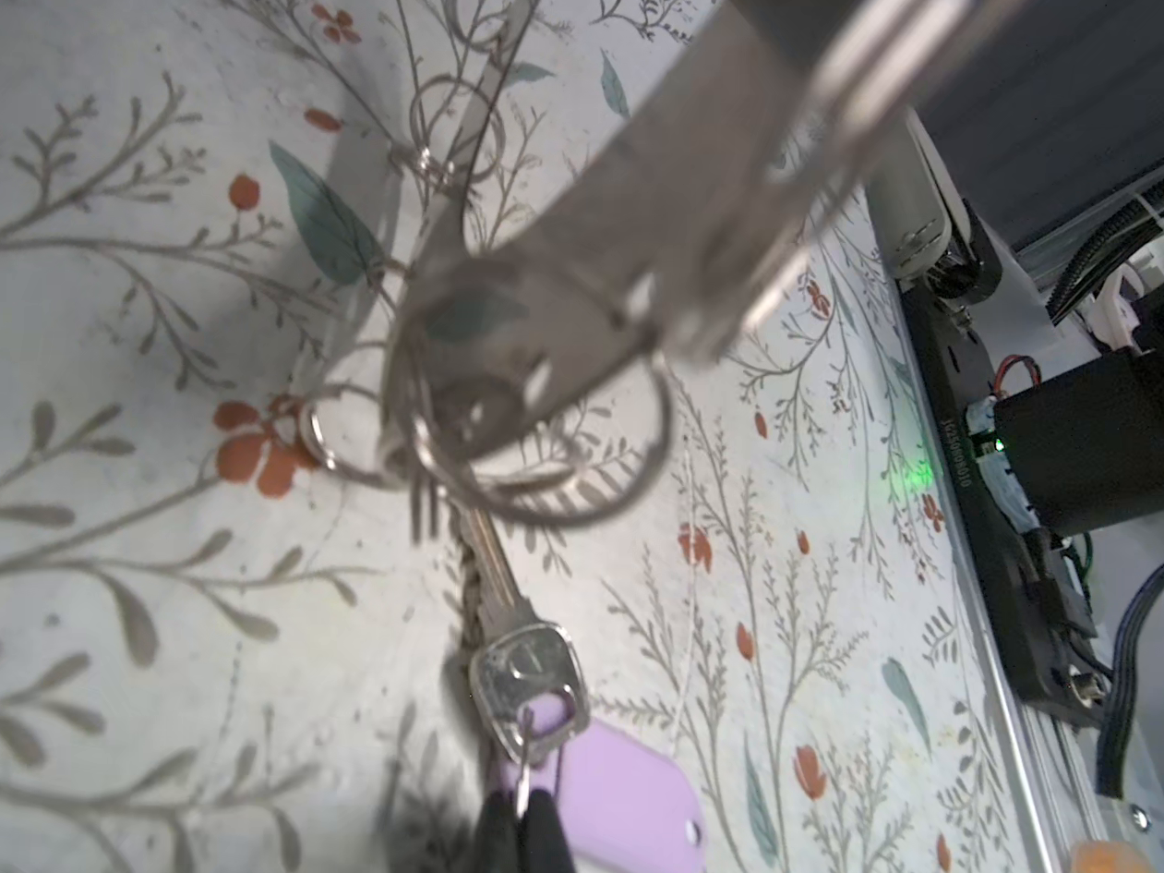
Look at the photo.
Can I get the width of the lilac-tagged key at (628, 801), in millimetres?
23 mm

